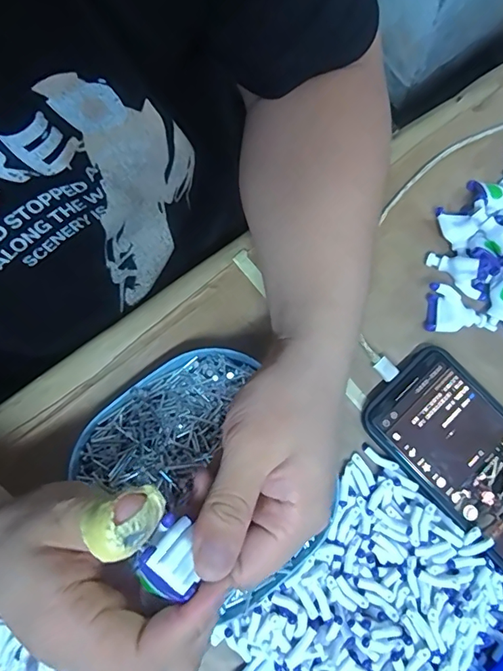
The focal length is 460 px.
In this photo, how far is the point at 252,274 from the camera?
0.333 meters

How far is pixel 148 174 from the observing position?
0.311 metres

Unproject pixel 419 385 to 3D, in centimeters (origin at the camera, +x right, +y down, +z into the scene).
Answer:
(11.4, 3.4, 30.6)

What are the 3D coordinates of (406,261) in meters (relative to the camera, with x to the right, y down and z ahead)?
(0.114, -0.054, 0.333)

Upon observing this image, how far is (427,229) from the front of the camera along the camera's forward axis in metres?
0.338

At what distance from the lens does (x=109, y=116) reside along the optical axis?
0.254 m

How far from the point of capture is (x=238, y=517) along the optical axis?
190 millimetres

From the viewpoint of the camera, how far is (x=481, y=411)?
302 millimetres

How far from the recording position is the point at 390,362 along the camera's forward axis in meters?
0.311

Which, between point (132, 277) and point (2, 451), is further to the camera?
point (132, 277)

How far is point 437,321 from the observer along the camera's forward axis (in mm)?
313

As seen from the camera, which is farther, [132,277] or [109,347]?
[132,277]

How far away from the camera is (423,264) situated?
0.332 metres

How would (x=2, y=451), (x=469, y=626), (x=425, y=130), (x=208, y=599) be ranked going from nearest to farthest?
(x=208, y=599), (x=469, y=626), (x=2, y=451), (x=425, y=130)

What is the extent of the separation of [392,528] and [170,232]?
0.262m

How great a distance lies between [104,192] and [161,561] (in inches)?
8.75

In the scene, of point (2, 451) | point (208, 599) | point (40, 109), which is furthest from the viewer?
point (2, 451)

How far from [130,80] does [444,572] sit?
32.5 cm

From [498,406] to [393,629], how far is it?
0.155 m

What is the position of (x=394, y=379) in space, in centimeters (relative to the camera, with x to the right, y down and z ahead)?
(9.8, 3.0, 30.9)

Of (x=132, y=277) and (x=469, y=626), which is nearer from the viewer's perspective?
(x=469, y=626)

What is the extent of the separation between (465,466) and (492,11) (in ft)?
3.693

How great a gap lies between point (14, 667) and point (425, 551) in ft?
0.828
